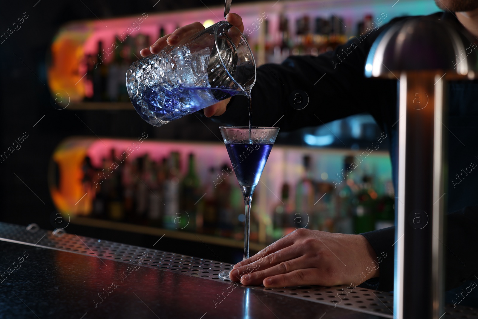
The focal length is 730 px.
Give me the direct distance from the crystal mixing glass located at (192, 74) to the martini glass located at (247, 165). 12.8 centimeters
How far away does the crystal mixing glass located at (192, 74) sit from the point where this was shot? 86.0 centimeters
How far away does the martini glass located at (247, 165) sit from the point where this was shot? 83.3 centimeters
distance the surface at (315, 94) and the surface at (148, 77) 41.0 centimeters
